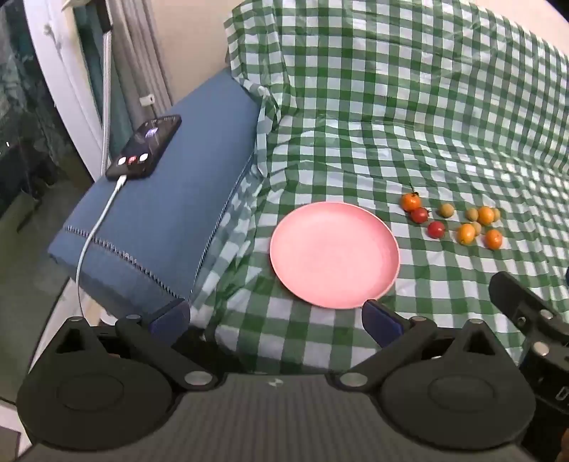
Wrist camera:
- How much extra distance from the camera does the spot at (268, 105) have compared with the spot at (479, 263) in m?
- 0.148 m
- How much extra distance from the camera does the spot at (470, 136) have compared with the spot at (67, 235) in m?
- 0.323 m
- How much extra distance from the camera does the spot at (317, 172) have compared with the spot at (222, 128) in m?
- 0.090 m
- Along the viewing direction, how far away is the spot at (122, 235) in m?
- 0.260 m
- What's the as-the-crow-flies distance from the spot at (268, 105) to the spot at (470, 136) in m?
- 0.581 m
